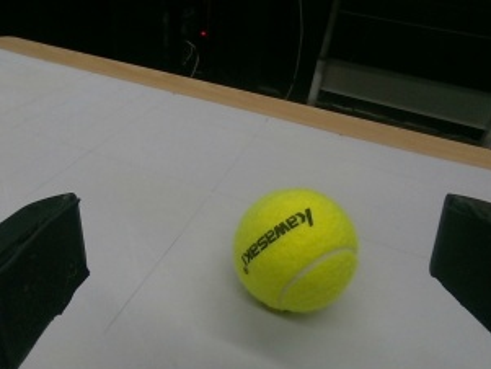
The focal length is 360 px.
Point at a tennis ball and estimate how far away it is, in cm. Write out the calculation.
Location: (294, 240)
Endpoints: (295, 188), (295, 311)
Span in the image = 311 - 188 = 123 px
Real span: about 6.2 cm
Depth = focal length * real span / span in the image = 360 * 6.2 / 123 = 18.1 cm
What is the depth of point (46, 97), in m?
0.388
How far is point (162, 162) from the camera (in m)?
0.309
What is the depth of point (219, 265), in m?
0.226
